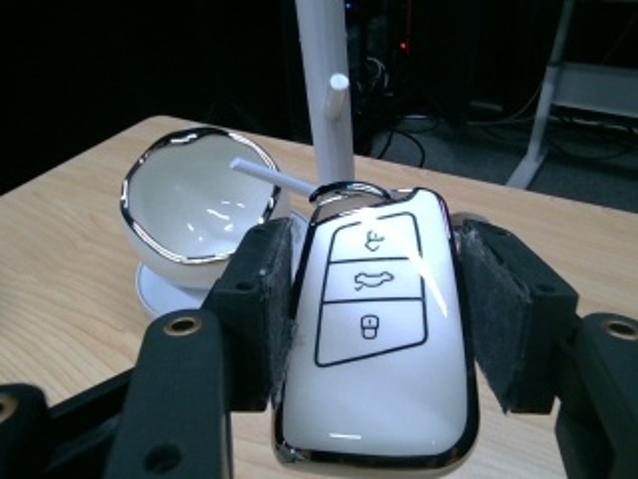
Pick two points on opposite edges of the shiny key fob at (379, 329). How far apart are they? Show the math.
Real span ≈ 3.5 cm
Endpoints: (298, 329), (465, 329)
Span in pixels = 465 - 298 = 167 px
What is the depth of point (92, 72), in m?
1.156
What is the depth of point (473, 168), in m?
1.702
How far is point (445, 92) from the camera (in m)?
1.774
